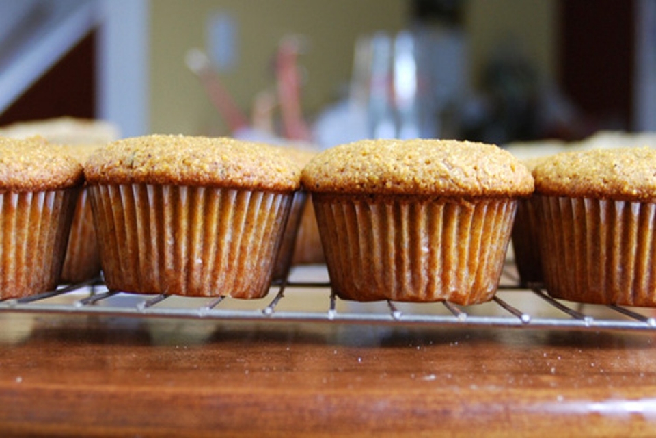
Question: need width of the muffin at (416, 217)
Answer: 6.6 cm.

Question: Longest visible extent of the golden brown muffin top at (418, 168)?
Answer: 7.3 cm.

Question: Using depth, how far is the paper muffin liner at (188, 239) from the muffin at (416, 217)?
Answer: 7.7 cm.

Question: Sanity check: how long is the paper muffin liner at (188, 239) really?
Answer: 6.2 cm.

